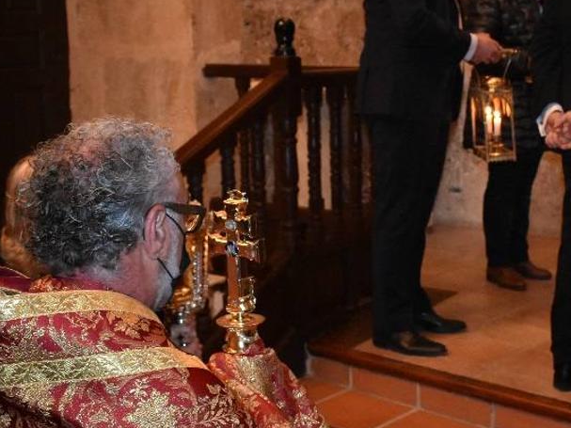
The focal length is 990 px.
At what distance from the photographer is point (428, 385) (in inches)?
140

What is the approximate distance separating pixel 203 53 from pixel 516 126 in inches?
65.1

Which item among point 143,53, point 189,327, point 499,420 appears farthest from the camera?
point 143,53

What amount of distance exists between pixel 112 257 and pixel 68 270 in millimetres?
70

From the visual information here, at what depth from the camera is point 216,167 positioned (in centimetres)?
528

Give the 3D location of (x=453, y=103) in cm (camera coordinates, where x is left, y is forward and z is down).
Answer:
(-64, 373, -42)

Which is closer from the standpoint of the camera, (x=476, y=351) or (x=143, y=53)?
(x=476, y=351)

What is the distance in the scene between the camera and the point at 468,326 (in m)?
4.01

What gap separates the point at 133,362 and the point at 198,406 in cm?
12

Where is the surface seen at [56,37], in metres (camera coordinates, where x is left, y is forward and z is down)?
(1.17, 5.26, -0.91)

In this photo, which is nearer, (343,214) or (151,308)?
(151,308)

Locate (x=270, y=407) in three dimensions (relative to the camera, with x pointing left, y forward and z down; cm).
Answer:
(3, 180, 35)

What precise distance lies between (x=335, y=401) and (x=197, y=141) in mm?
1101

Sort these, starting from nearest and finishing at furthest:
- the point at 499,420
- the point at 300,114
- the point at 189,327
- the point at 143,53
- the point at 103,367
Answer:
the point at 103,367 → the point at 189,327 → the point at 499,420 → the point at 300,114 → the point at 143,53

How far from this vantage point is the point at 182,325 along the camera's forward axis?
2251mm

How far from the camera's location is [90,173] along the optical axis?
5.20ft

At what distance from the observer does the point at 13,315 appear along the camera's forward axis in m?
1.48

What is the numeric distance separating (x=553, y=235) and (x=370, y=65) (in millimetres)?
2517

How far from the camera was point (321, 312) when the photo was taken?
419 cm

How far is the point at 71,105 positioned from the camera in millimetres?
5387

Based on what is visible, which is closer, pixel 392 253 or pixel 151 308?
pixel 151 308

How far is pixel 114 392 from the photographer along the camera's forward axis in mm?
1458

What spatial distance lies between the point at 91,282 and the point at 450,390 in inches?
84.1
